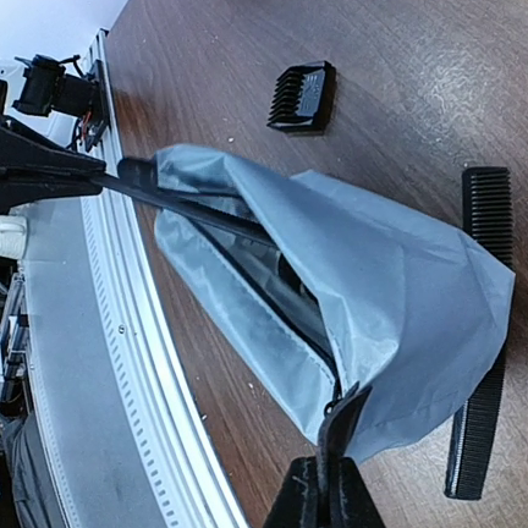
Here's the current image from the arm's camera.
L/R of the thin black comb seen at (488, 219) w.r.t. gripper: right
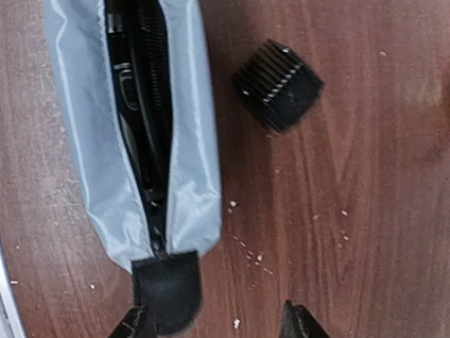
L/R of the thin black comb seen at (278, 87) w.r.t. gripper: right
